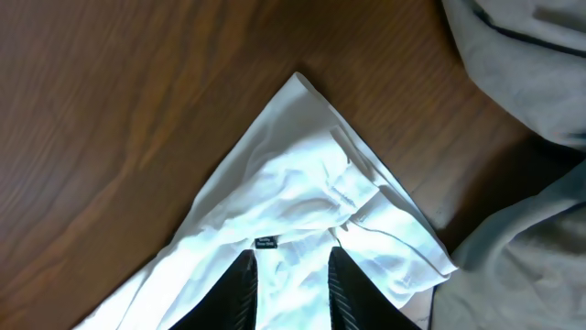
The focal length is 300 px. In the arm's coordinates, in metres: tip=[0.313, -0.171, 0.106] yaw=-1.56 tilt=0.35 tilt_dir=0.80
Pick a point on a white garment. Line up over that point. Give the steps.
White garment: at (302, 198)
Where the gripper would land: (330, 188)
Offset right in the picture ~ -0.018 m
Offset up in the picture ~ -0.008 m
Picture right, in the arm's axes = (cos(yaw), sin(yaw)) = (cos(-1.56), sin(-1.56)) = (0.011, -1.000)
Picture up, in the arm's axes = (-sin(yaw), cos(yaw)) = (1.000, 0.011)
Move = offset right * picture right + offset up * picture up = -0.018 * (0.011, -1.000) + (-0.008) * (1.000, 0.011) = (-0.008, 0.018) m
New position = tip + move = (0.313, -0.171) + (-0.008, 0.018) = (0.305, -0.153) m
Distance to move = sqrt((-0.008)**2 + 0.018**2) = 0.01970 m
Lined up before moving (within 0.02 m)? 0.01970 < 0.02, so yes
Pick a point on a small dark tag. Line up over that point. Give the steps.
Small dark tag: at (265, 243)
Where the gripper would land: (330, 188)
Offset right in the picture ~ -0.049 m
Offset up in the picture ~ -0.048 m
Picture right, in the arm's axes = (cos(yaw), sin(yaw)) = (cos(-1.56), sin(-1.56)) = (0.011, -1.000)
Picture up, in the arm's axes = (-sin(yaw), cos(yaw)) = (1.000, 0.011)
Move = offset right * picture right + offset up * picture up = -0.049 * (0.011, -1.000) + (-0.048) * (1.000, 0.011) = (-0.049, 0.048) m
New position = tip + move = (0.313, -0.171) + (-0.049, 0.048) = (0.264, -0.123) m
Distance to move = sqrt((-0.049)**2 + 0.048**2) = 0.069 m
Lined up before moving (within 0.02 m)? 0.069 >= 0.02, so no
